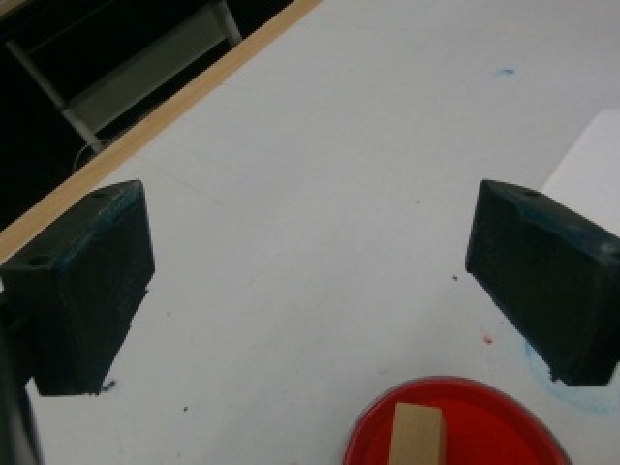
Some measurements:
[INFO] the small wooden stamp at x=415, y=433 depth value: 13.8 centimetres
[INFO] lens-to-spot at pixel x=560, y=392 distance: 16.6 centimetres
[INFO] extra depth of the spot at pixel x=384, y=62 over the spot at pixel x=409, y=183: 10.2 centimetres
[INFO] Euclidean distance the spot at pixel x=518, y=270 to the small wooden stamp at x=415, y=433: 7.5 centimetres
[INFO] true distance the spot at pixel x=396, y=235 to the spot at pixel x=560, y=392: 10.7 centimetres
[INFO] the spot at pixel x=105, y=258 z distance from camera: 7.9 centimetres
[INFO] which nearer the spot at pixel x=396, y=235 or the spot at pixel x=518, y=270: the spot at pixel x=518, y=270
